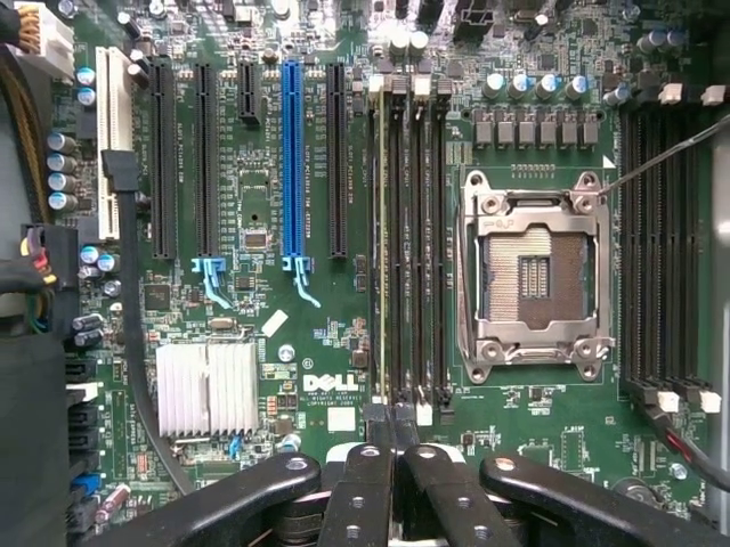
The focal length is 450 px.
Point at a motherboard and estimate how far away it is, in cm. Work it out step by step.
Position in the image: (379, 219)
Opposite edges: (79, 266), (708, 255)
Size in pixels = sqrt((708 - 79)**2 + (266 - 255)**2) = 629 px
True size ~ 30.7 cm
Distance from the camera = focal length * true size / size in pixels = 450 * 30.7 / 629 = 22.0 cm
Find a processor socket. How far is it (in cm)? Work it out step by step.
Position in the image: (533, 251)
Opposite edges: (533, 191), (535, 364)
Size in pixels = sqrt((535 - 533)**2 + (364 - 191)**2) = 173 px
True size ~ 8.4 cm
Distance from the camera = focal length * true size / size in pixels = 450 * 8.4 / 173 = 21.8 cm
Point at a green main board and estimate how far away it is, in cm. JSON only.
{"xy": [582, 430], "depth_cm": 22.4}
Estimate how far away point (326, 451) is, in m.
0.219
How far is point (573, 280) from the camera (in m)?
0.220
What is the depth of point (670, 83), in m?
0.202
